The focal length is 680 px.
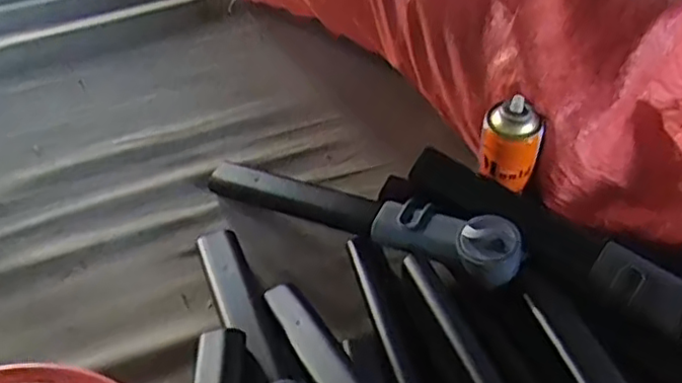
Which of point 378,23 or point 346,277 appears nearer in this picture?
point 346,277

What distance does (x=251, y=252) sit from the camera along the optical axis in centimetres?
81.6

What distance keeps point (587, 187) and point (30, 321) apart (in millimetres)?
640

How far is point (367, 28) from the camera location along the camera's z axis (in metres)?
0.952

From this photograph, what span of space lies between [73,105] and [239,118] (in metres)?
0.248

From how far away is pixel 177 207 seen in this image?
880mm

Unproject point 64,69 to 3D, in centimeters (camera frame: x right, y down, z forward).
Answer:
(-41.9, -18.5, 106.4)

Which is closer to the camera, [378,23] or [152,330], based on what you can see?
[152,330]

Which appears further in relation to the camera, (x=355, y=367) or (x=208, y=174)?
(x=208, y=174)

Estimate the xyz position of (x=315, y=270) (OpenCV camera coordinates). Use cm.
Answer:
(-2.9, 9.2, 79.6)

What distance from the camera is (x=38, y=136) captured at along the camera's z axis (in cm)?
97.3

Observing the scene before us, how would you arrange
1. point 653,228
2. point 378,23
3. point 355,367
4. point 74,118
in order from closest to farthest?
point 355,367, point 653,228, point 378,23, point 74,118

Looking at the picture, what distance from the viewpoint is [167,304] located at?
775mm

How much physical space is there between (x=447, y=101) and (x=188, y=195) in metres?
0.353

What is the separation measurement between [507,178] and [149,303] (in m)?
0.432

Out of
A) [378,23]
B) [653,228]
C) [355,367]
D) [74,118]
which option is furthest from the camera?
[74,118]

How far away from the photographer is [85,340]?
2.454ft

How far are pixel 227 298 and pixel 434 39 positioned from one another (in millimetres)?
394

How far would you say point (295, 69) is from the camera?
1.094 metres

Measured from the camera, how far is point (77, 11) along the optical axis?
119.4 centimetres

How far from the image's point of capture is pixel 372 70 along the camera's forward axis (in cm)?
103.6

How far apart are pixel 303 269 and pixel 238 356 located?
0.540 feet

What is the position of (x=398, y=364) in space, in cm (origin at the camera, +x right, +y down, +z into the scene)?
(5.8, 17.5, 68.2)
